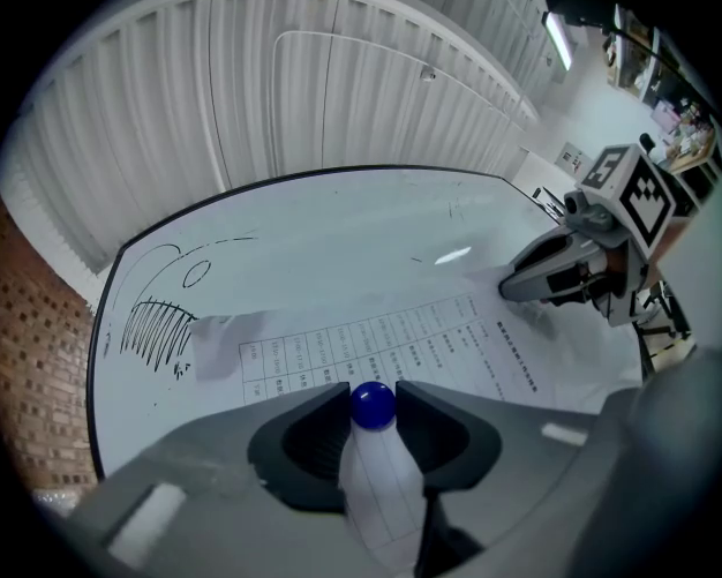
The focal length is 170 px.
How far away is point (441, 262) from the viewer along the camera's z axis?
0.569 feet

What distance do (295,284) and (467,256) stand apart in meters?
0.189

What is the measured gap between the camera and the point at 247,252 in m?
0.153

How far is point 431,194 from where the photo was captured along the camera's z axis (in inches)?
10.48

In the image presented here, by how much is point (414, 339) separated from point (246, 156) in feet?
4.682

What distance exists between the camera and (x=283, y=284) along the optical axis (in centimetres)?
13.9

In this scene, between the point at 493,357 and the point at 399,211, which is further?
the point at 399,211

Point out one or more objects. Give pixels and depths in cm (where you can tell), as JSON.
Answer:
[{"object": "blue magnet", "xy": [374, 404]}, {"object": "sheet", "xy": [385, 339], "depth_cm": 12.2}]

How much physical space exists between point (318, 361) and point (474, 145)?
8.863ft

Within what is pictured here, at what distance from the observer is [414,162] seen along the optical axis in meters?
1.515

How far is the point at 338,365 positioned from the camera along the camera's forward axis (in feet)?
0.369

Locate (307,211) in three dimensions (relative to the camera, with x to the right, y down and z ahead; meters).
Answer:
(-0.065, -0.094, 0.197)

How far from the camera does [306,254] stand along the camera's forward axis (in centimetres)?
16.0

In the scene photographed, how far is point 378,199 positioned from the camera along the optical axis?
23.2cm

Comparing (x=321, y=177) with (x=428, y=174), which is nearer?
(x=321, y=177)

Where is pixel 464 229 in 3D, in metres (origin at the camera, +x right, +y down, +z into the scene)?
(0.146, -0.086, 0.219)

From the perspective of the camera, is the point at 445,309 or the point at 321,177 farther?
the point at 321,177

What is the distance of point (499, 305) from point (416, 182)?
25.5 cm
